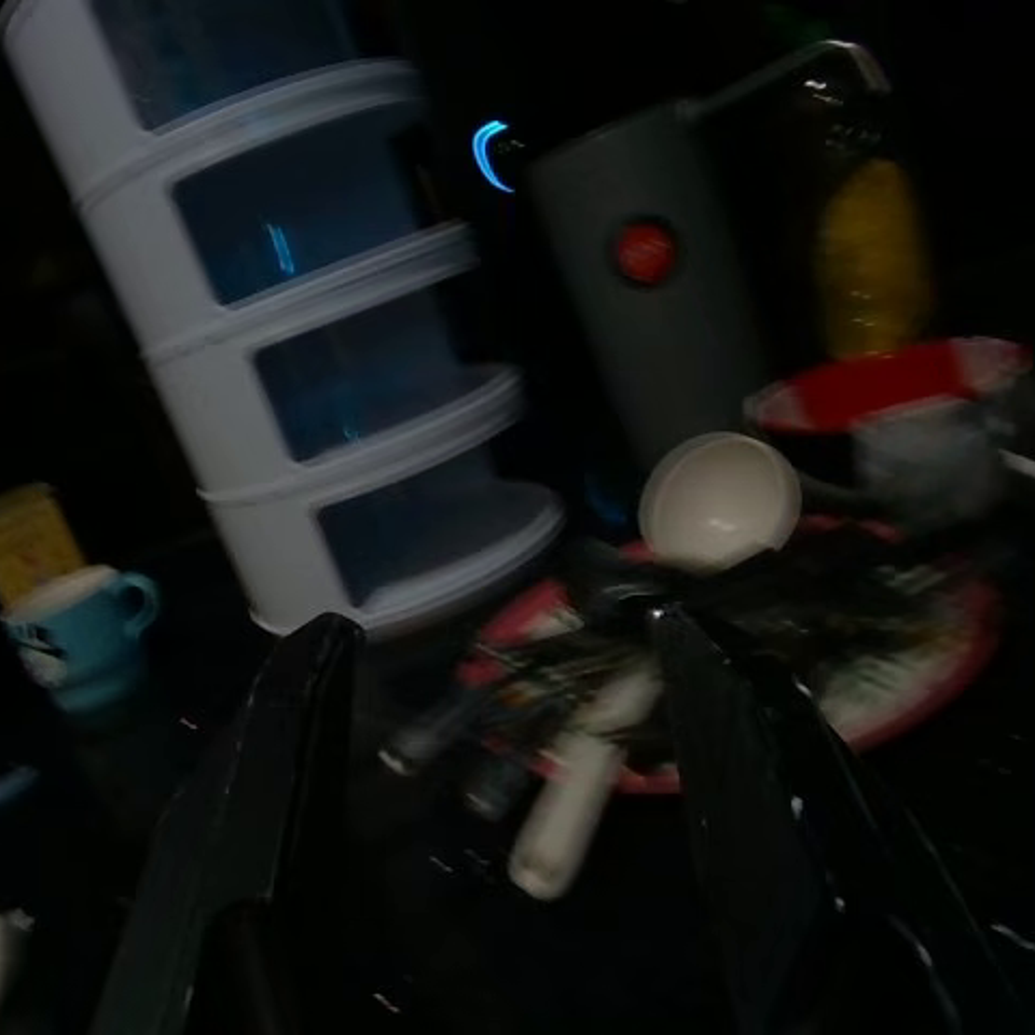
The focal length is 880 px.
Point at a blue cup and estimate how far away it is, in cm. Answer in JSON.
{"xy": [78, 630], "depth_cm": 60.4}
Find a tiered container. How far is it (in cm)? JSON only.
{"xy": [318, 516], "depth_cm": 53.6}
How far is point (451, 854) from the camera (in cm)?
32.7
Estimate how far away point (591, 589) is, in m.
0.430
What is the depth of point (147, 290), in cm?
51.9
